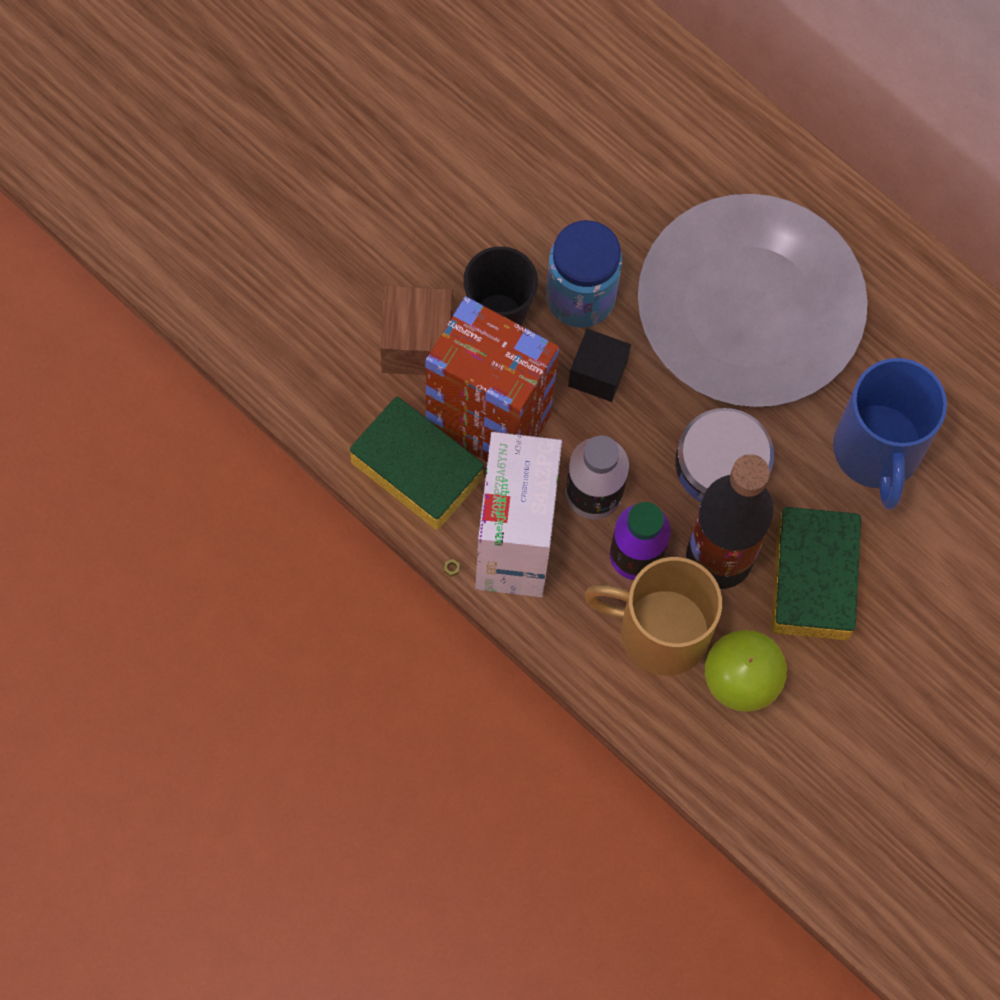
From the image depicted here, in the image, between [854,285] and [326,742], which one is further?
[326,742]

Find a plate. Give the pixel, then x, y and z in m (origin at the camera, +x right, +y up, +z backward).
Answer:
(752, 300), at (0.230, 0.182, -2.308)

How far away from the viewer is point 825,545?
2.202 metres

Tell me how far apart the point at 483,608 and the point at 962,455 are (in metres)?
0.453

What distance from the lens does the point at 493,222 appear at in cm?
233.1

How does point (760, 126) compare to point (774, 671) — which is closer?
point (774, 671)

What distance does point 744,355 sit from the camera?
7.518 ft

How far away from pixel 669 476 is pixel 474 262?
0.257m

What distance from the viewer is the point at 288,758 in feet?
10.021

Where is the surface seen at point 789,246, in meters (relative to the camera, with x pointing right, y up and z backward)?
(0.265, 0.232, -2.322)

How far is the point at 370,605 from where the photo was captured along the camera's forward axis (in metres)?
3.117

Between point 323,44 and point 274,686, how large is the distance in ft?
3.163

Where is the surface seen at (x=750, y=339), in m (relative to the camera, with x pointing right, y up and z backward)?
(0.227, 0.146, -2.296)

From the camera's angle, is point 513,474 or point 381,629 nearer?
point 513,474

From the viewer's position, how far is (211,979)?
2.970 meters

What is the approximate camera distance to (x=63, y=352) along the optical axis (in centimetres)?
321.1

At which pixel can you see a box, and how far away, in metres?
[489,378], 2.099 metres

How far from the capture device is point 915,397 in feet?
7.317

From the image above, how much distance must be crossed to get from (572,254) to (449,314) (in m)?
0.122
